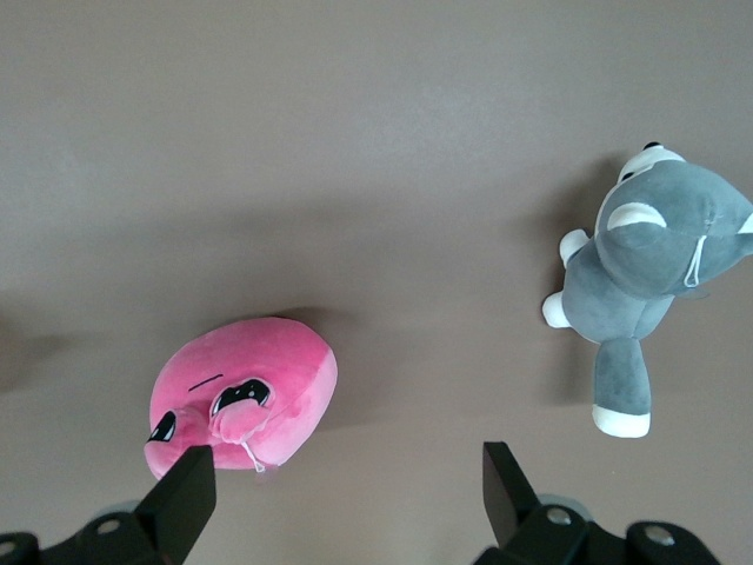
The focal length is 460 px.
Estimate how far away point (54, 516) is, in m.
0.58
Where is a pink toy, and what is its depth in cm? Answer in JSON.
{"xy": [247, 389], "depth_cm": 36.6}
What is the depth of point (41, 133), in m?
0.47
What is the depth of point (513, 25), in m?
0.45
